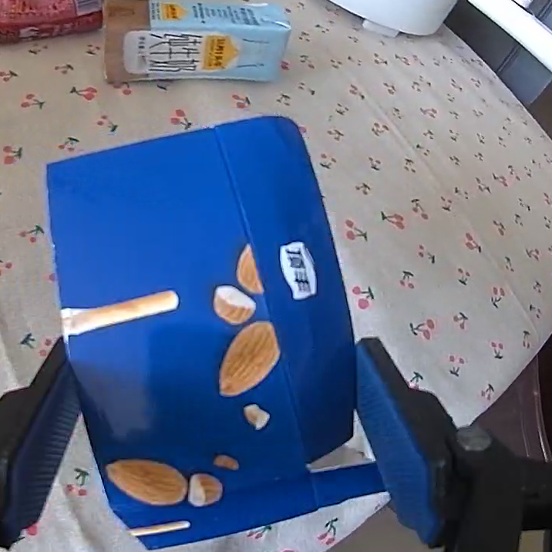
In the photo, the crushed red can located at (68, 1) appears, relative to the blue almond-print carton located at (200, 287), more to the left.
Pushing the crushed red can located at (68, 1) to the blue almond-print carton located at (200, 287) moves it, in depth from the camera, closer
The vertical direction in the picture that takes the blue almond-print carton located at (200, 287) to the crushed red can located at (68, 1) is up.
